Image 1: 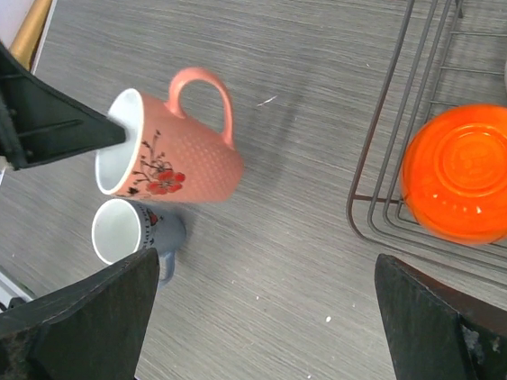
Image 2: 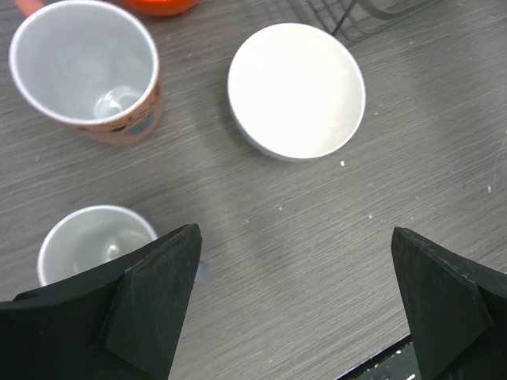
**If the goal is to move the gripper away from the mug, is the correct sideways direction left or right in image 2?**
Right.

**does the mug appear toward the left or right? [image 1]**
Left.

